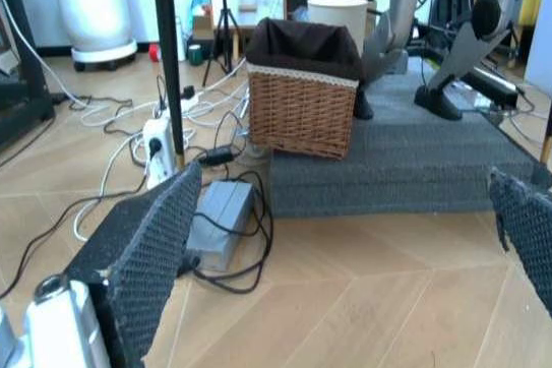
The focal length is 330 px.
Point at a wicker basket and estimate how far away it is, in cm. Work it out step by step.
Position in the image: (301, 110)
Endpoints: (250, 104), (351, 119)
Span in pixels = sqrt((351 - 250)^2 + (119 - 104)^2) = 102 px
Actual span: about 28.0 cm
Distance = focal length * actual span / span in pixels = 330 * 28.0 / 102 = 90.6 cm
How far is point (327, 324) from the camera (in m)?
0.68
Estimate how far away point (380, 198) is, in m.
0.94
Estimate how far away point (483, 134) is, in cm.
106.5
